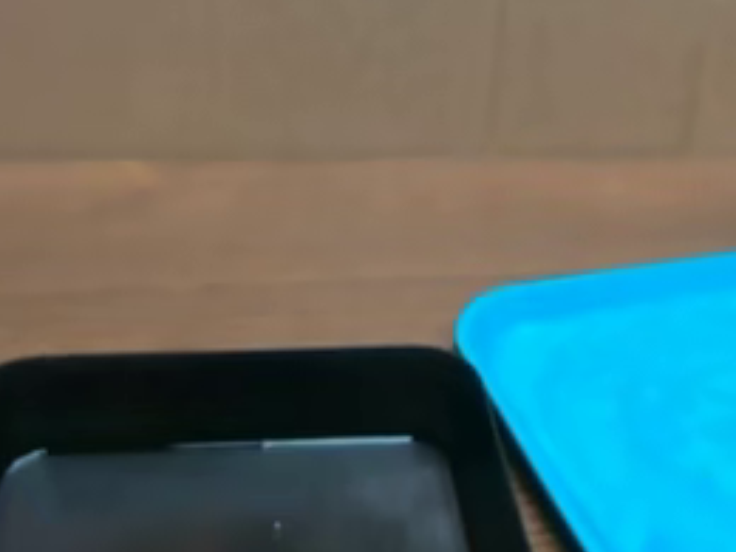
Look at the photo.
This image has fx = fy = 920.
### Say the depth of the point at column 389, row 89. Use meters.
0.611 meters

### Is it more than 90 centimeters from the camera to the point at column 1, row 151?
No

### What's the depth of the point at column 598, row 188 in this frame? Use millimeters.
592 millimeters

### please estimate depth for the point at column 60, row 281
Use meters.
0.477 meters

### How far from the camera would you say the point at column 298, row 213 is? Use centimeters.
54.8 centimeters

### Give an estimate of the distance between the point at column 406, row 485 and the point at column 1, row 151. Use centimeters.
39.1 centimeters

